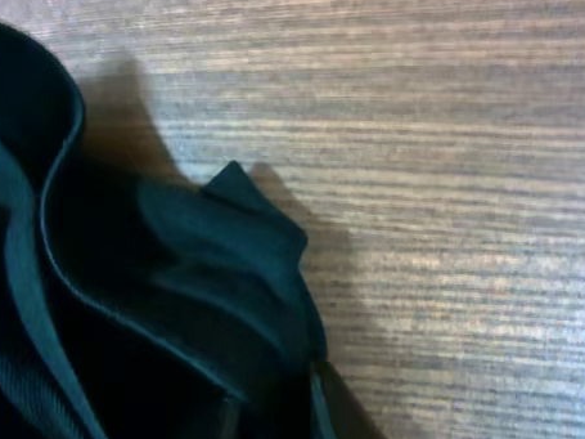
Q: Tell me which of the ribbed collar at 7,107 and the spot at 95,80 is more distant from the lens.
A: the spot at 95,80
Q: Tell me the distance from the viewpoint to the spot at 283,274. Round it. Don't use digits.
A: four inches
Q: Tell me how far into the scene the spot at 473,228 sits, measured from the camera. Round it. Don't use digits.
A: four inches
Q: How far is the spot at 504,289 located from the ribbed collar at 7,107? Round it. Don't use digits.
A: five inches
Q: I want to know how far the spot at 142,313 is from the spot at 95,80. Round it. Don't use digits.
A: three inches
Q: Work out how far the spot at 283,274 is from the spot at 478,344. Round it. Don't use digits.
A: two inches
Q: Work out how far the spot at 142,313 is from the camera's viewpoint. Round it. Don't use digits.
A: four inches
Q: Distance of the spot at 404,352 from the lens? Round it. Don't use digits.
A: four inches
